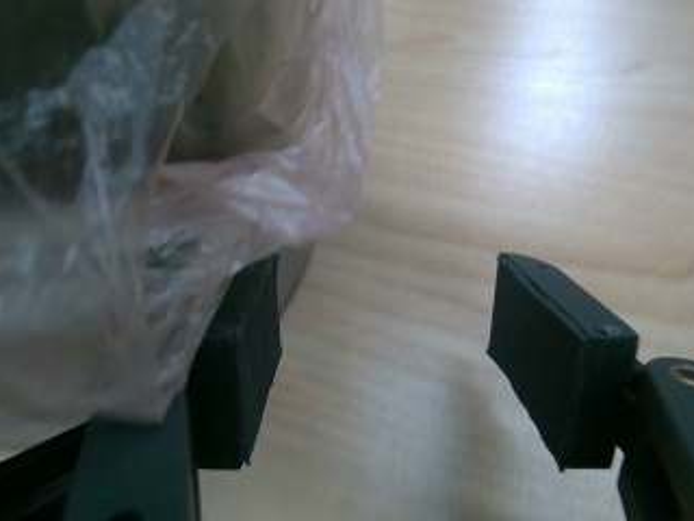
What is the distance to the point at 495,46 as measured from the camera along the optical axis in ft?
0.674

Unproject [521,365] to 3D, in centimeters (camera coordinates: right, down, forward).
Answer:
(3.2, 1.9, 8.6)

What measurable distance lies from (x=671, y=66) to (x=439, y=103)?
10.1 centimetres

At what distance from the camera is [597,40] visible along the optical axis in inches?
8.12

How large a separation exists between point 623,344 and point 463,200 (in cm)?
9.4

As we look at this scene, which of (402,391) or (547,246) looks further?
(547,246)

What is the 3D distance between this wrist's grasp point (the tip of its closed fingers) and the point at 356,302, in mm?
24

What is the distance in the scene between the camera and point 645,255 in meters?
0.141

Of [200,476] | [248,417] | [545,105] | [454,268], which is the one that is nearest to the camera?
[248,417]

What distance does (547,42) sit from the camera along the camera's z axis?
8.12 inches

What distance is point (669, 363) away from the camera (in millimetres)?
67

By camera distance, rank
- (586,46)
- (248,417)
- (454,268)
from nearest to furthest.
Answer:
(248,417)
(454,268)
(586,46)

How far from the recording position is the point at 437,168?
0.165 meters

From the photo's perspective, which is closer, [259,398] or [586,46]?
[259,398]

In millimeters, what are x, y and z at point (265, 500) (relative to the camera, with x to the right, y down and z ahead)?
(-18, 54, 107)

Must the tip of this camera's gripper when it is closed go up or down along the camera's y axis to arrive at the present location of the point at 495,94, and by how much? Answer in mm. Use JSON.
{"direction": "up", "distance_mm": 72}

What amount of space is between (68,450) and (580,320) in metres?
0.074

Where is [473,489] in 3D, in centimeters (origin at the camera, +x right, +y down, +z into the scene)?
(2.9, 5.2, 10.7)

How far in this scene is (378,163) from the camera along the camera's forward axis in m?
0.167

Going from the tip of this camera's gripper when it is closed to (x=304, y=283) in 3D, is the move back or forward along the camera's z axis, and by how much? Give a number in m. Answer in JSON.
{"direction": "forward", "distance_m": 0.026}

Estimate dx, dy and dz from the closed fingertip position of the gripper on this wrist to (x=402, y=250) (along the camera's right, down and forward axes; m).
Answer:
(0.008, -0.009, 0.033)

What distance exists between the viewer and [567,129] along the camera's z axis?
174mm

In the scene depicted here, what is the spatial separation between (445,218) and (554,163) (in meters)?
0.047

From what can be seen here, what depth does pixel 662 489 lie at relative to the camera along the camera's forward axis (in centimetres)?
6.1

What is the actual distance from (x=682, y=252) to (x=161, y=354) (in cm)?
14.9

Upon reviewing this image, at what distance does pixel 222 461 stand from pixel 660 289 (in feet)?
0.421

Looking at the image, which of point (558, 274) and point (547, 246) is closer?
point (558, 274)
